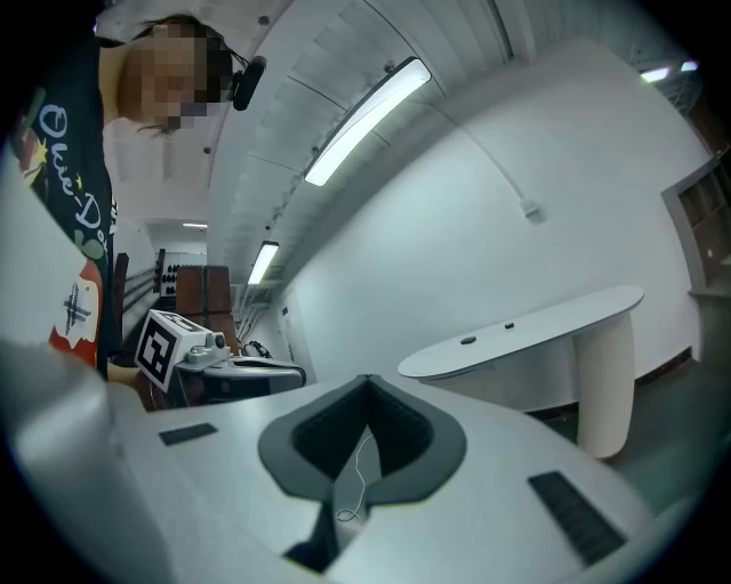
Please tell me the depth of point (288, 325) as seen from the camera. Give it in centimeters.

~346.8 centimeters

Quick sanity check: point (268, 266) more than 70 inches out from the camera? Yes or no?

yes

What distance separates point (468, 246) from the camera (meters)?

~1.112 meters

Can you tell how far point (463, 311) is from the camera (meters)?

~1.153 meters

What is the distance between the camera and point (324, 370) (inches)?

~98.8 inches

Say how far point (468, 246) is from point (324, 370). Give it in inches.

~99.0 inches

